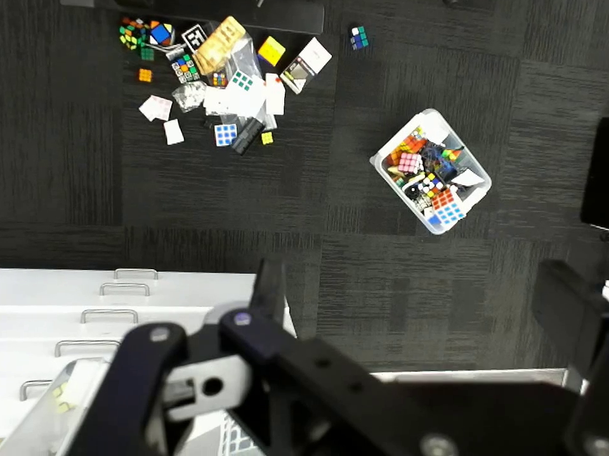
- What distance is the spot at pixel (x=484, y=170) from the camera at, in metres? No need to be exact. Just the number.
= 1.6
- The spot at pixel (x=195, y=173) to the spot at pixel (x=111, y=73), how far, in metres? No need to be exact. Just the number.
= 0.4
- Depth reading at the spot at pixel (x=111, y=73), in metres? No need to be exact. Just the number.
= 1.3
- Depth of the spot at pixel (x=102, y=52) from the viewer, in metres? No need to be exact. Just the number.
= 1.3
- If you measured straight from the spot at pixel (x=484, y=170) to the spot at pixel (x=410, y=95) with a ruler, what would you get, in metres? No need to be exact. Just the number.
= 0.4
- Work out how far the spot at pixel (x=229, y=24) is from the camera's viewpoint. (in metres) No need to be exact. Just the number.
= 1.3
